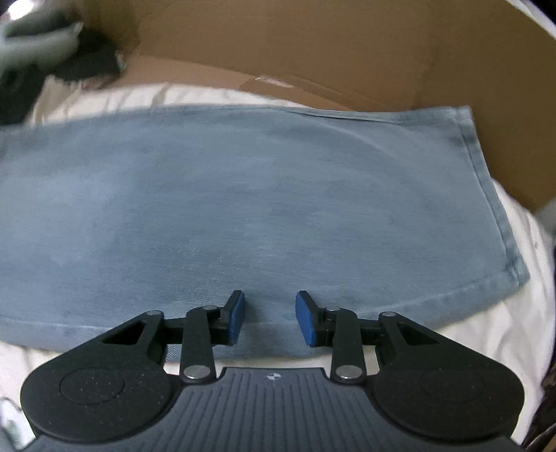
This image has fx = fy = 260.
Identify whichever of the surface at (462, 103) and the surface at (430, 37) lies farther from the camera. The surface at (462, 103).
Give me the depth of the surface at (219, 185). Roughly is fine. 0.18 m.
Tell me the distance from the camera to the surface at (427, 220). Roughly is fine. 0.18 m.
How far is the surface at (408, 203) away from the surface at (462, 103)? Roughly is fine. 0.15 m.
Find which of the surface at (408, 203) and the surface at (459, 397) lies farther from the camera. The surface at (408, 203).
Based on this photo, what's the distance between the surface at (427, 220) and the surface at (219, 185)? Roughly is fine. 0.16 m.
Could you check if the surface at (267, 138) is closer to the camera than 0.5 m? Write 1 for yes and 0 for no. 1
